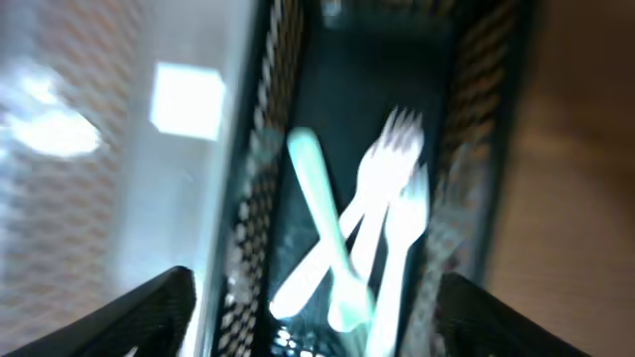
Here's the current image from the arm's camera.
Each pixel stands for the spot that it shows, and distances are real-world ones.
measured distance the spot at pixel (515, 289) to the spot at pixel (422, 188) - 105 millimeters.
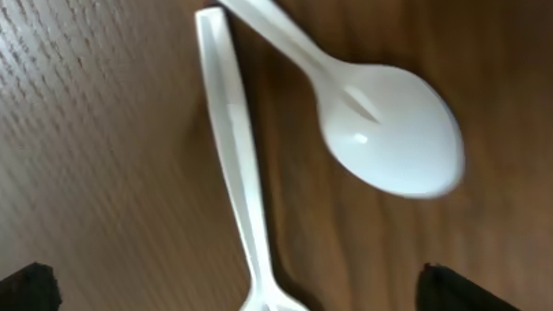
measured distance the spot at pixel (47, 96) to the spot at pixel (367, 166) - 109 millimeters.
